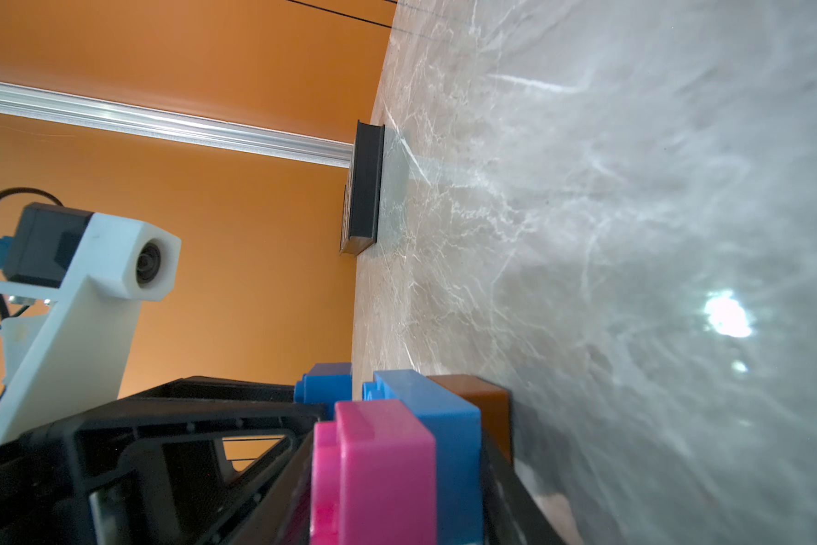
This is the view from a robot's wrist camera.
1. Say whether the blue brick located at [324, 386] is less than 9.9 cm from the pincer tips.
yes
